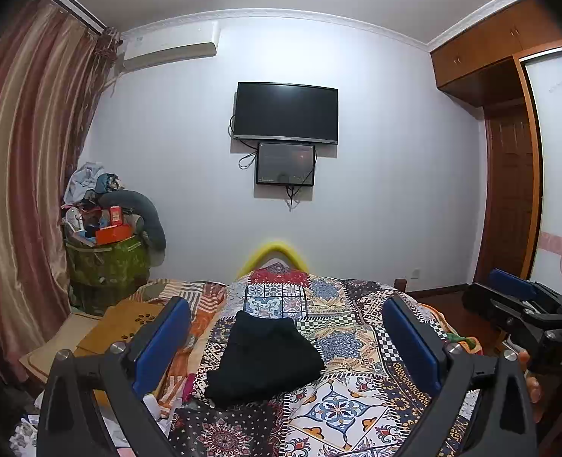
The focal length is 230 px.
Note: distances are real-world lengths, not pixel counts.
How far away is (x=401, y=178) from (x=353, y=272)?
85.7 centimetres

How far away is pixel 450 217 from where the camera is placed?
69.30 inches

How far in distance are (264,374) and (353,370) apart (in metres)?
0.194

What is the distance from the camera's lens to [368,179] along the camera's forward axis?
1636 millimetres

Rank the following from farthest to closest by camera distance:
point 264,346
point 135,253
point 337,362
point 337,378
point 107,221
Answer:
point 135,253, point 107,221, point 264,346, point 337,362, point 337,378

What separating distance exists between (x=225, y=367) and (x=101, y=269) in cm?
125.0

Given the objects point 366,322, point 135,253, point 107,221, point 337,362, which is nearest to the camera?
point 337,362

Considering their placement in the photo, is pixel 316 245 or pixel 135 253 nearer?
pixel 135 253

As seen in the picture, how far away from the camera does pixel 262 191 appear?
63.12 inches

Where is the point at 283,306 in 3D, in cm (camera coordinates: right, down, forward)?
(0.9, 27.4, 78.6)

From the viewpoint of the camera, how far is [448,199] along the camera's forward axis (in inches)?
67.86

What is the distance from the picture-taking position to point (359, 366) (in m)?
0.450

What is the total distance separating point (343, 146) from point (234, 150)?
2.584 ft

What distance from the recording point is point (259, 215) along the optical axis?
1.632 meters

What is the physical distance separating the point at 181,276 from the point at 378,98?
2092mm

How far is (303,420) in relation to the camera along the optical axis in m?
0.295

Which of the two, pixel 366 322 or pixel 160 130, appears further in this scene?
pixel 160 130

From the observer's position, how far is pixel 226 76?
1423mm

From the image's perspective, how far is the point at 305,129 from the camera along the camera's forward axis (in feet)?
4.852

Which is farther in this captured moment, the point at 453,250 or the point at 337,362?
the point at 453,250

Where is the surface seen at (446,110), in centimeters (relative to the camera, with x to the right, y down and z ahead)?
(154.9, -113.1, 155.8)

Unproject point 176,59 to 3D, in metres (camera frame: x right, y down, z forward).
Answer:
(-0.844, -1.358, 1.359)

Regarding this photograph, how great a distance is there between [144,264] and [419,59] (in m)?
2.952
